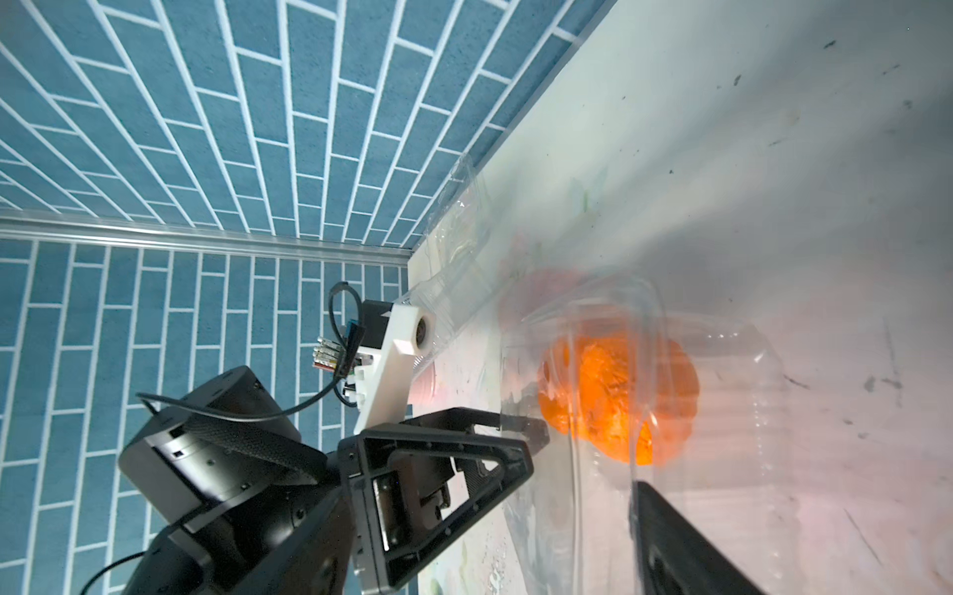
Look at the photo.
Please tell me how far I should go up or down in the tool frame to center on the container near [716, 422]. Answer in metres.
down 0.041
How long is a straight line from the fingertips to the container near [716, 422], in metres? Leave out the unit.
0.147
